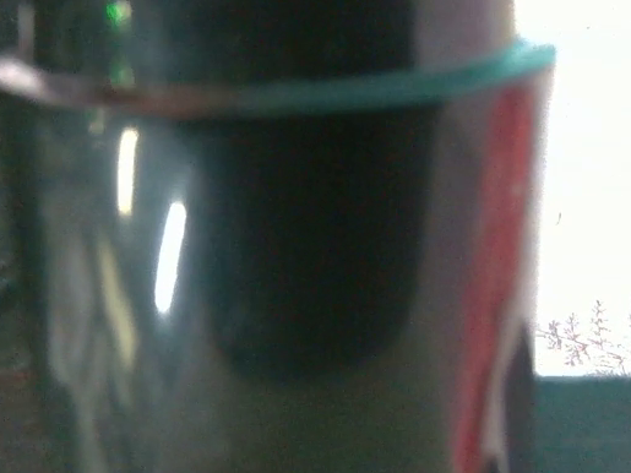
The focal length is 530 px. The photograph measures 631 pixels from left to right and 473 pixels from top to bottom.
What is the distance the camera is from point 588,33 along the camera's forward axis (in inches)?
6.61

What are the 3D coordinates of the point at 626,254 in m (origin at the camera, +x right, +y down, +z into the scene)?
(0.091, 0.005, 0.157)

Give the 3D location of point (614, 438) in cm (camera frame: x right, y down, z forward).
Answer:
(1.8, 1.2, 3.2)

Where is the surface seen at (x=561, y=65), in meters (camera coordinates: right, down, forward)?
(0.078, -0.054, 0.167)

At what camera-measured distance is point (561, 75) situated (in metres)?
0.17

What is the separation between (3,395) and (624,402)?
0.130 feet

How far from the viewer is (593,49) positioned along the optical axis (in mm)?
167

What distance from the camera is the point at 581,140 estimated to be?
0.536ft

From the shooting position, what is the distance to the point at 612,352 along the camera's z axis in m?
0.15

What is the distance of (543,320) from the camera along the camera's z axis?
15.8 centimetres

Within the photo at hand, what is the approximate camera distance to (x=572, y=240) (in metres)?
0.16

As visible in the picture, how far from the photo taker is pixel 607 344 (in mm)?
154

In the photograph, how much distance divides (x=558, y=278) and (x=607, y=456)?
0.452 ft

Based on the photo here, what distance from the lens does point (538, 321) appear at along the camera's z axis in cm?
15.8
